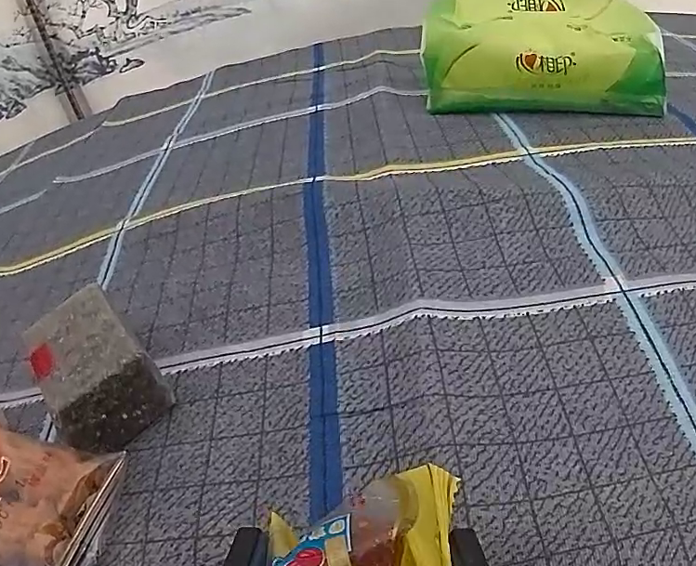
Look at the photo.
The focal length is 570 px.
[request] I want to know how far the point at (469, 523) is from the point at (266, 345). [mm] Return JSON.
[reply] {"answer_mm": 97}
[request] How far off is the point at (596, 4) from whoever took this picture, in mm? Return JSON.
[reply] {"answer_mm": 288}
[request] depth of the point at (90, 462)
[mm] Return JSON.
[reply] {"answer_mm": 150}
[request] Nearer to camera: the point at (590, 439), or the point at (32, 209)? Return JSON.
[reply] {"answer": "point at (590, 439)"}
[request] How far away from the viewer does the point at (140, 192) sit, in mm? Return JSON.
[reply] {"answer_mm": 328}
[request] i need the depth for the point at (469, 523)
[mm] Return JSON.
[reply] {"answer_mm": 125}
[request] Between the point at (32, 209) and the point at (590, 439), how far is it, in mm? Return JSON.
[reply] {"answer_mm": 386}
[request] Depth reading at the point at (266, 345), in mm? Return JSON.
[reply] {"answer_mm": 194}
